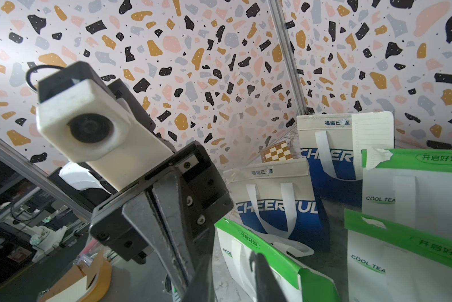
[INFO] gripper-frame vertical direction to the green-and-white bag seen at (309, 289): down
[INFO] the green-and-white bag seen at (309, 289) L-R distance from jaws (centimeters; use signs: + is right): +10.4
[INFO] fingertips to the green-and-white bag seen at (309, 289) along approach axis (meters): 0.100
